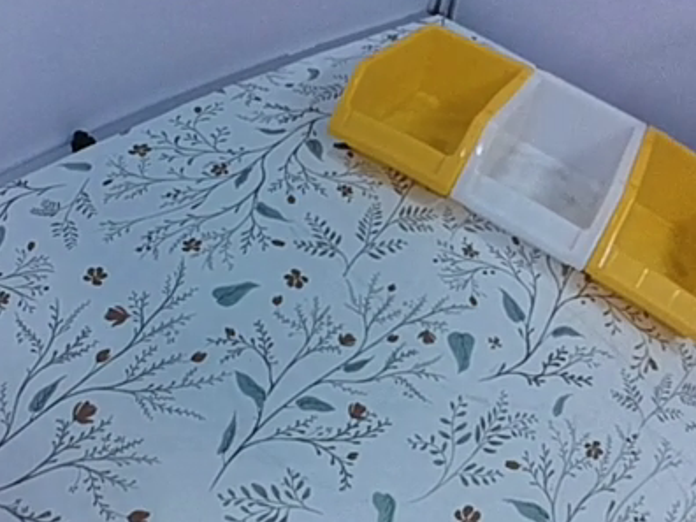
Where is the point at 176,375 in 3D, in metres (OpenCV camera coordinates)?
(-0.105, 0.071, 0.355)

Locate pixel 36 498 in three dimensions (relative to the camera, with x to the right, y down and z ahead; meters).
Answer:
(-0.172, 0.132, 0.283)

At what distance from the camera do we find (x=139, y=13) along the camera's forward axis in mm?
488

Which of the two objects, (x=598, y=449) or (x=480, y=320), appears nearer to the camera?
(x=598, y=449)

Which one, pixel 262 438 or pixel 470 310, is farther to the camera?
pixel 470 310

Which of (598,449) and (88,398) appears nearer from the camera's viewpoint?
(88,398)

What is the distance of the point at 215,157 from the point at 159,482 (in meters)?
0.288

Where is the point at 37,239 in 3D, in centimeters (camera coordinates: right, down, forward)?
(-23.2, -1.6, 40.9)

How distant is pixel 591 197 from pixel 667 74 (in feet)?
0.923

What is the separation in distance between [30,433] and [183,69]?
0.396m

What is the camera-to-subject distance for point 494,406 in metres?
0.375

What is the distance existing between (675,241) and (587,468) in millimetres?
280

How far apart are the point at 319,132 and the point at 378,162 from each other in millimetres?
65

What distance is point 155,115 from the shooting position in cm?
55.5

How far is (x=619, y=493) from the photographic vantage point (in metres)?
0.341

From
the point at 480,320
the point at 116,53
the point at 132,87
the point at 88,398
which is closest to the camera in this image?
the point at 88,398

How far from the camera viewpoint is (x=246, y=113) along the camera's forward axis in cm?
55.2

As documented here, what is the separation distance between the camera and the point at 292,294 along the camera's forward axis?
0.413 meters

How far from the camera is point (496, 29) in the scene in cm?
80.7

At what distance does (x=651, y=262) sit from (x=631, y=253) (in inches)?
0.81

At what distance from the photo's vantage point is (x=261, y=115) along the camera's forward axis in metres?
0.552

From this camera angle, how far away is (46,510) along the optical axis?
0.918ft

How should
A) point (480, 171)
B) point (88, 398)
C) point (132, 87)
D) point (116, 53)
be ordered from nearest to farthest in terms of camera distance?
point (88, 398), point (480, 171), point (116, 53), point (132, 87)
